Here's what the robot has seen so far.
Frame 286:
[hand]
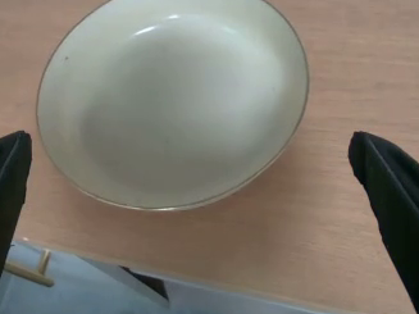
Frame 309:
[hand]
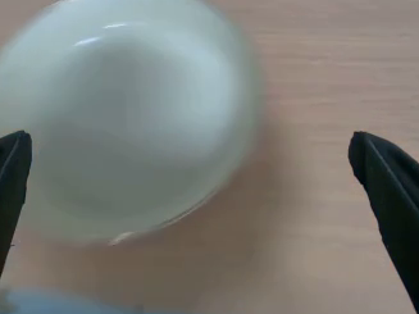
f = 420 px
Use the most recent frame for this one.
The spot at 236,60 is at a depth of 9.2 inches.
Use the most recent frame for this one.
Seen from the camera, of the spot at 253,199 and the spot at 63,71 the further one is the spot at 63,71.
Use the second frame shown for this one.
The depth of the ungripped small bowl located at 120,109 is 9.1 inches.
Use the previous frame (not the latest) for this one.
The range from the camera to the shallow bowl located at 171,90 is 9.9 inches.
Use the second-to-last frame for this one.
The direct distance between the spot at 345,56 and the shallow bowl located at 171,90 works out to 4.0 inches.
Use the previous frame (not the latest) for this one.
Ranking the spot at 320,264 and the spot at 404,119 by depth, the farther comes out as the spot at 404,119.
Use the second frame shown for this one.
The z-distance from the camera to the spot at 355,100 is 9.0 inches.
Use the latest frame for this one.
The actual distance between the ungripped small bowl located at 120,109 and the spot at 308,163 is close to 4.1 inches.
